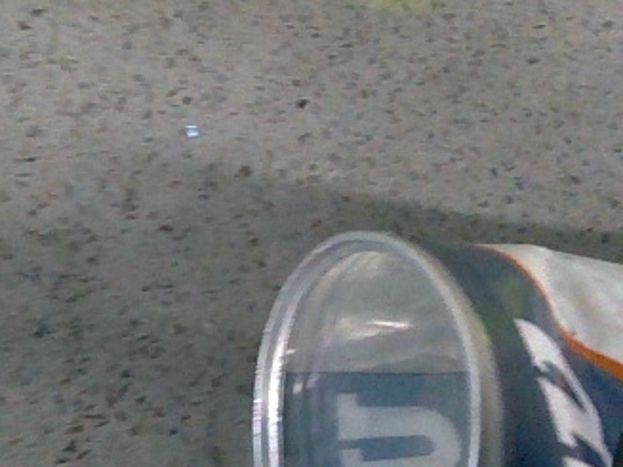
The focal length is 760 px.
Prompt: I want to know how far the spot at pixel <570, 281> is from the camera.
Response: roughly 16.8 cm

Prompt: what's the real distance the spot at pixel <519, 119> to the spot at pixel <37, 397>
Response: roughly 15.5 cm

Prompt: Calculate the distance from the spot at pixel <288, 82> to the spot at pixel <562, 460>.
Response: roughly 12.0 cm

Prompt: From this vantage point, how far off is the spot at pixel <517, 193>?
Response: roughly 22.0 cm

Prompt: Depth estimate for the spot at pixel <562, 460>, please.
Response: roughly 11.6 cm

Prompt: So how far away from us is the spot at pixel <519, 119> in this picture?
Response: roughly 22.9 cm

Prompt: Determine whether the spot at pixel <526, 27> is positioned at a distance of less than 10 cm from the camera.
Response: no

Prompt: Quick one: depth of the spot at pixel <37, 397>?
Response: roughly 14.9 cm

